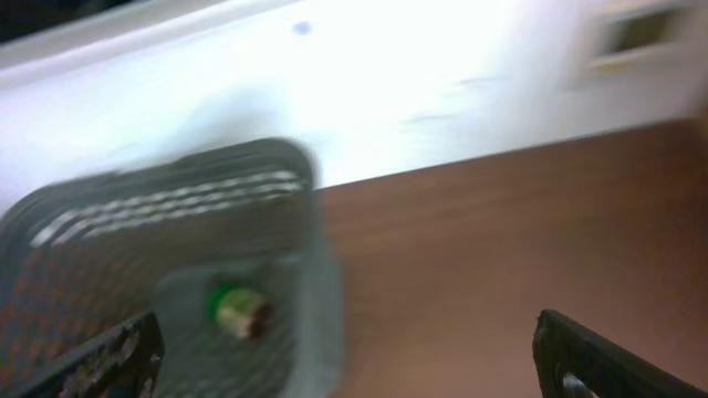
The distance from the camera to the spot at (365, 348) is 54.0 cm.
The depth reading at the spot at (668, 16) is 43.3 cm.
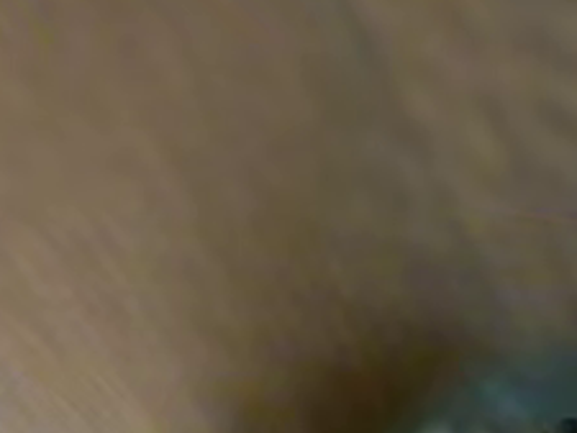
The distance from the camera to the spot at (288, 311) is 35.7 cm.
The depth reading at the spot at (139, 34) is 32.0 cm.
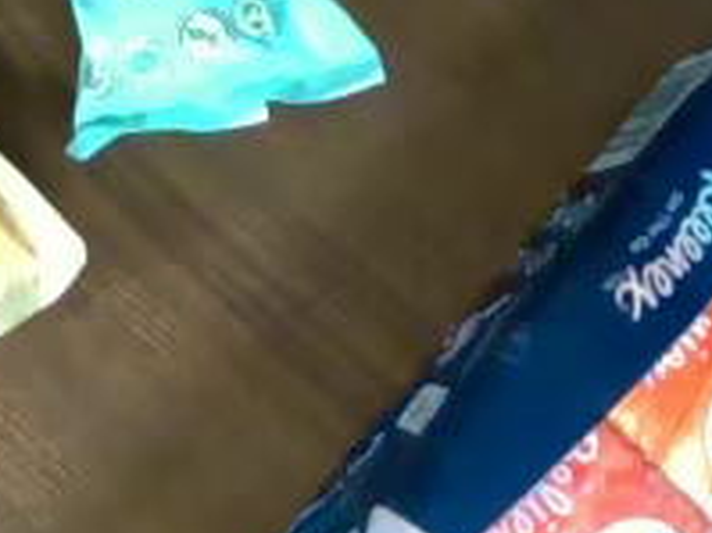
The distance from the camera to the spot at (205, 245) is 32.2 cm.
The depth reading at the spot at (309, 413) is 32.9 cm.
